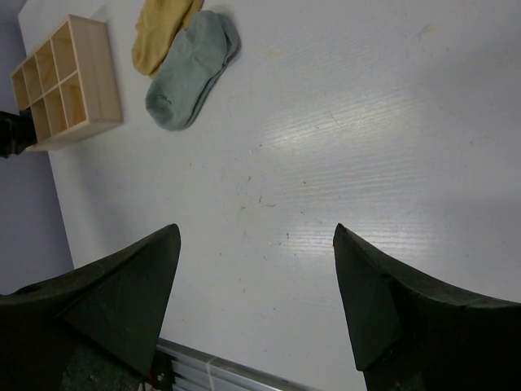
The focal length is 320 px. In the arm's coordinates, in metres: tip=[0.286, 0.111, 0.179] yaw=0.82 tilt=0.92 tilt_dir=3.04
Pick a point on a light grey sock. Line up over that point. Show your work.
Light grey sock: pixel (203, 49)
Where the gripper would land: (385, 186)
Gap right in the image ≈ -0.200 m
Gap up in the image ≈ 0.138 m
Image right, in the arm's axes = (cos(yaw), sin(yaw)) = (cos(0.82), sin(0.82)) = (0.682, 0.731)
Image up, in the arm's axes = (-sin(yaw), cos(yaw)) = (-0.731, 0.682)
Move = gap right * image right + gap up * image up = -0.200 * (0.682, 0.731) + 0.138 * (-0.731, 0.682) = (-0.237, -0.052) m
Goal = tip + move = (0.286, 0.111) + (-0.237, -0.052) = (0.049, 0.059) m
Distance to move = sqrt((-0.237)^2 + (-0.052)^2) = 0.243 m
Already lined up (within 0.02 m)? 0.243 >= 0.02, so no
